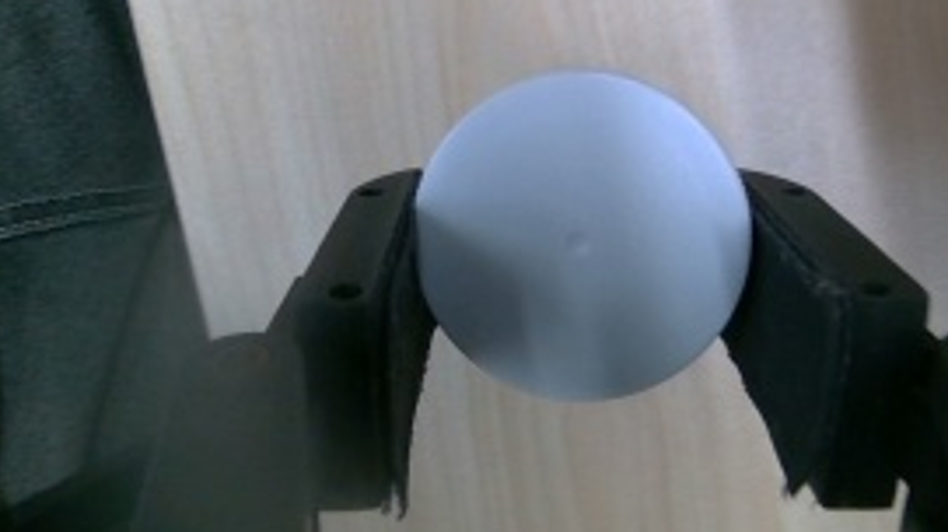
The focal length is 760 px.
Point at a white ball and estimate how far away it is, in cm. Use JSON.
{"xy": [582, 204], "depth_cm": 8.9}
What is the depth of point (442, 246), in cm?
9.2
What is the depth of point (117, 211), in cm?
24.5
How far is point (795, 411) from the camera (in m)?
0.08
